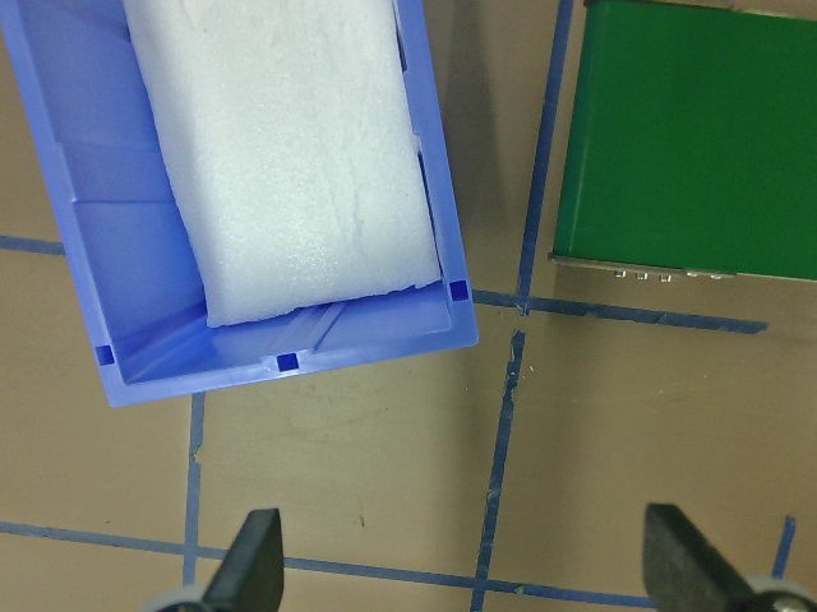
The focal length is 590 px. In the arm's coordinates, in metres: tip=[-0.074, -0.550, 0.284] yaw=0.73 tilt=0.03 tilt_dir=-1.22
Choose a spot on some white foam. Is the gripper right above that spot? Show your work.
White foam: pixel (287, 140)
Spot straight below the gripper: (435, 328)
Error right in the image ≈ -0.097 m
Error up in the image ≈ 0.136 m
Image right, in the arm's axes = (cos(yaw), sin(yaw)) = (cos(0.73), sin(0.73)) = (0.745, 0.667)
Image up, in the arm's axes = (-sin(yaw), cos(yaw)) = (-0.667, 0.745)
Move = error right * image right + error up * image up = -0.097 * (0.745, 0.667) + 0.136 * (-0.667, 0.745) = (-0.163, 0.037) m
Target = tip + move = (-0.074, -0.550) + (-0.163, 0.037) = (-0.237, -0.513) m
Distance to move = sqrt((-0.163)^2 + 0.037^2) = 0.167 m
Lined up (within 0.02 m)? 0.167 >= 0.02, so no
